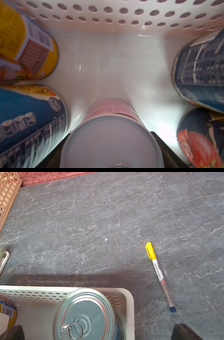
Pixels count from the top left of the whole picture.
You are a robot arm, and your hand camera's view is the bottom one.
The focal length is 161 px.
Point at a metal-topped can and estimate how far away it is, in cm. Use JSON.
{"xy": [92, 313], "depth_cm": 21.7}
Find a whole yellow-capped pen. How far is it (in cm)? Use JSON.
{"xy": [159, 276], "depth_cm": 32.0}
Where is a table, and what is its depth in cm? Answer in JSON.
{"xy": [216, 226], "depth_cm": 35.5}
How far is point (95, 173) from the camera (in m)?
0.572
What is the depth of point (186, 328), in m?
0.085
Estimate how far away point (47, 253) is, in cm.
43.4
